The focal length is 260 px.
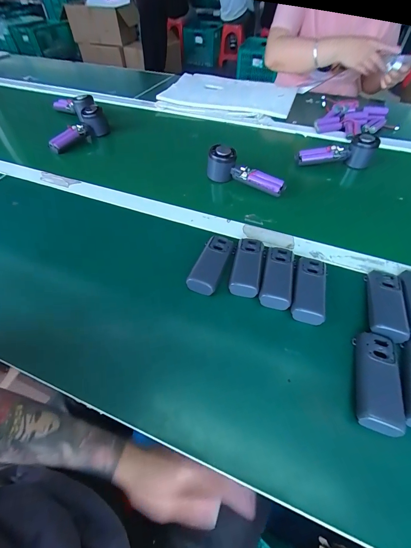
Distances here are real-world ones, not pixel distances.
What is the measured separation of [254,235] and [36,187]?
45.1 cm

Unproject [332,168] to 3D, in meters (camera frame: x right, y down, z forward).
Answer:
(0.287, -0.239, 0.583)

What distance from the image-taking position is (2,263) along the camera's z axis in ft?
2.032

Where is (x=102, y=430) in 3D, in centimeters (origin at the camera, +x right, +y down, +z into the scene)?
(-14.2, 21.6, 35.4)

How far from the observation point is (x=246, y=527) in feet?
1.164

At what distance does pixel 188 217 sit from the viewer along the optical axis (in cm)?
45.4

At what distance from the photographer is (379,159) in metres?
0.563

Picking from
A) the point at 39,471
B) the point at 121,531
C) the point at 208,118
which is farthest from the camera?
the point at 208,118

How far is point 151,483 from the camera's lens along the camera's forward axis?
1.037ft

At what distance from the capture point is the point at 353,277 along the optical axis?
1.227 ft

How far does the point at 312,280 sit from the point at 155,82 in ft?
3.094

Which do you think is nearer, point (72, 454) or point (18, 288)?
point (72, 454)

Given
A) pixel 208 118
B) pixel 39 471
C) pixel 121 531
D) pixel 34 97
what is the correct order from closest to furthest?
pixel 121 531, pixel 39 471, pixel 208 118, pixel 34 97

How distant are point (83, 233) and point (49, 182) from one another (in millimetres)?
118

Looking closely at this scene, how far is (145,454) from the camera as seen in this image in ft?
1.107

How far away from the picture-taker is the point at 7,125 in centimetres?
107.5

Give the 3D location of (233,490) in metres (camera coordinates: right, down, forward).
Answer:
(0.033, 0.253, 0.301)

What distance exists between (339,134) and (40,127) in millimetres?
1043

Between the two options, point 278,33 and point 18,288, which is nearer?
point 18,288

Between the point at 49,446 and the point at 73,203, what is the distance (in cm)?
41.4

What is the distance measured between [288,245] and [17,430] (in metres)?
0.445

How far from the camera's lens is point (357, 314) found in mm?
336

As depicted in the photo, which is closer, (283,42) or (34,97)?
(283,42)
